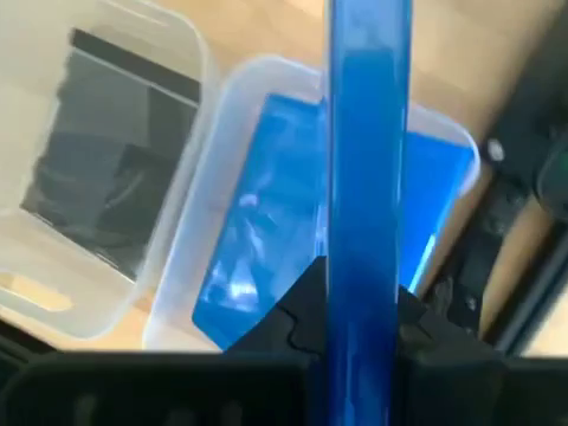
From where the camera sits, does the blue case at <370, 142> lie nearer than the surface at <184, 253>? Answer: Yes
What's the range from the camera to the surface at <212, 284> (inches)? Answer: 8.8
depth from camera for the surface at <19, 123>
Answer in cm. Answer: 30.6
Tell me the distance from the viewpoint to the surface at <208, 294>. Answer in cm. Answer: 22.6
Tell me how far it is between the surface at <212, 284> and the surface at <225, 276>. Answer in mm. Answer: 10
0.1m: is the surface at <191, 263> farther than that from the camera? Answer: Yes
